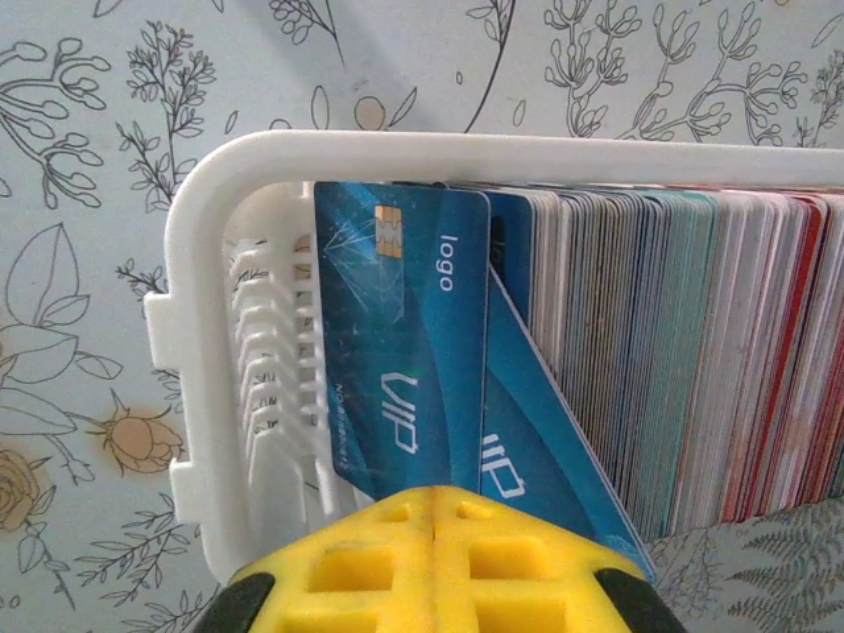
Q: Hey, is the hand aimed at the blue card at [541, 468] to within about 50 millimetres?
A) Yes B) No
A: A) Yes
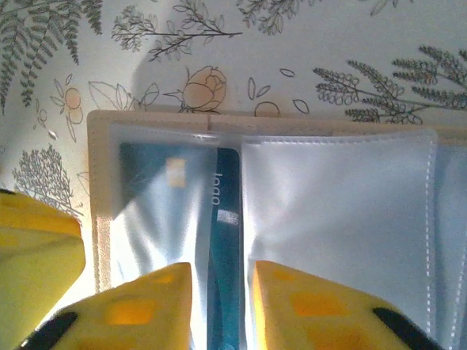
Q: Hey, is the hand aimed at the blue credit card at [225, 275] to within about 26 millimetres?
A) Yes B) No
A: A) Yes
